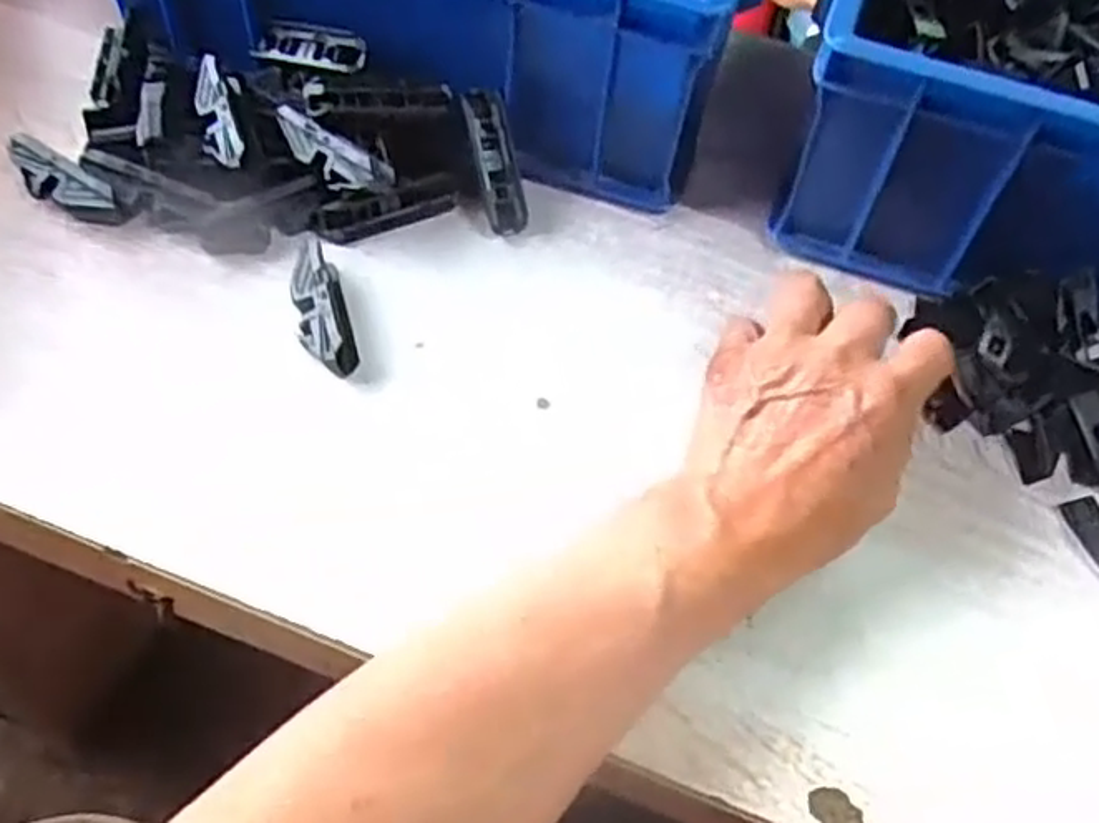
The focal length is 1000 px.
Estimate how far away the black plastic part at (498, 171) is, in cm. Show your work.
Edges: (477, 90), (509, 235)
Physical size ≈ 7.6 cm
Apparent size = √((509 - 477)² + (235 - 90)²) = 148 px
Depth = focal length × physical size / apparent size = 1000 × 7.6 / 148 = 51.4 cm
